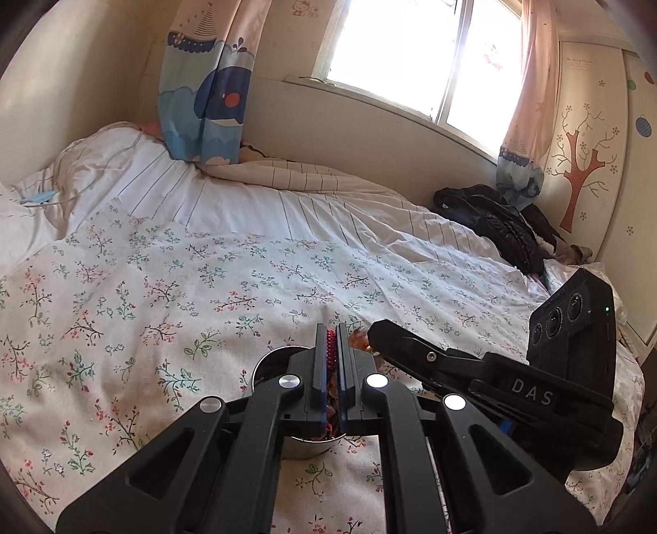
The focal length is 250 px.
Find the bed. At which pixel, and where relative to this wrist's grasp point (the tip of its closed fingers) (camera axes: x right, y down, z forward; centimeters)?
(205,287), offset (-16.8, -0.7, 19.3)

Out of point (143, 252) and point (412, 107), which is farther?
point (412, 107)

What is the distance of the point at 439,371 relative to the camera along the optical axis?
11.1 cm

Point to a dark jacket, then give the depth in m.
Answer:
(492,222), 0.826 m

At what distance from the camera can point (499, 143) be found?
1.11 m

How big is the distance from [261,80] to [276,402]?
1.10 meters

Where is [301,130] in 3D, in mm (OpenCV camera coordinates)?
(-100, -553, 913)

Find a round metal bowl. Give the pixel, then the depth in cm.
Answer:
[267,365], 20.8 cm

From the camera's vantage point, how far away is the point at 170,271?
33.5 centimetres

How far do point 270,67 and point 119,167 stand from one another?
0.72 meters

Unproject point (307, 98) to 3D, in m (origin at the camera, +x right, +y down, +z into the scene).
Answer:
(-0.075, -0.680, 0.857)

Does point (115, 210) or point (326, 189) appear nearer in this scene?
point (115, 210)

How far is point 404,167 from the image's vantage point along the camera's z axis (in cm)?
106.0

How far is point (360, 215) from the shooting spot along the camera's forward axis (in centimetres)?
72.6

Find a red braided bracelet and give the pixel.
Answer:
(329, 349)

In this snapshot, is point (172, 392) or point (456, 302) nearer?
point (172, 392)

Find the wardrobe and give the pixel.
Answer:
(591, 164)

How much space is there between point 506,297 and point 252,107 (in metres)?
1.09

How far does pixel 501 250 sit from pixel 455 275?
0.42m

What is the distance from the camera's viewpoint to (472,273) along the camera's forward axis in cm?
61.8

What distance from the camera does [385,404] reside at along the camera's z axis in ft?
0.22

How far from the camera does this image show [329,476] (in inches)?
6.37
